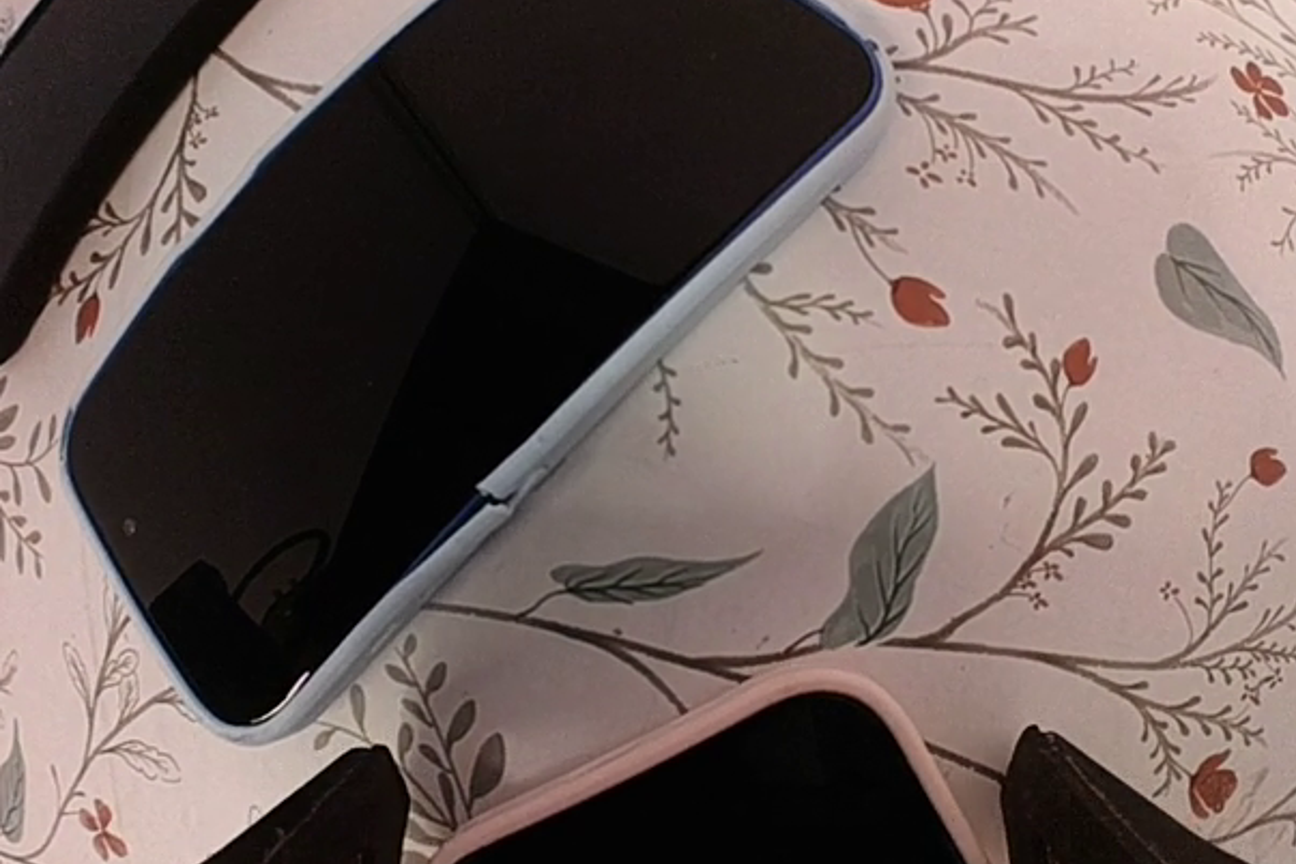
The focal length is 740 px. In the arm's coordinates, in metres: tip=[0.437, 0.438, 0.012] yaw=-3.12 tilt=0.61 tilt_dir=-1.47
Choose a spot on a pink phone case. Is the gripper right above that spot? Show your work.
Pink phone case: pixel (613, 768)
Where the gripper would land: (701, 795)
Offset right in the picture ≈ -0.012 m
Offset up in the picture ≈ 0.004 m
Picture right, in the arm's axes = (cos(yaw), sin(yaw)) = (cos(-3.12), sin(-3.12)) = (-1.000, -0.022)
Picture up, in the arm's axes = (-sin(yaw), cos(yaw)) = (0.022, -1.000)
Move = offset right × picture right + offset up × picture up = -0.012 × (-1.000, -0.022) + 0.004 × (0.022, -1.000) = (0.012, -0.004) m
Goal = tip + move = (0.437, 0.438) + (0.012, -0.004) = (0.449, 0.434) m
Distance to move = √(0.012² + (-0.004)²) = 0.013 m
Lined up (within 0.02 m)? 0.013 < 0.02, so yes
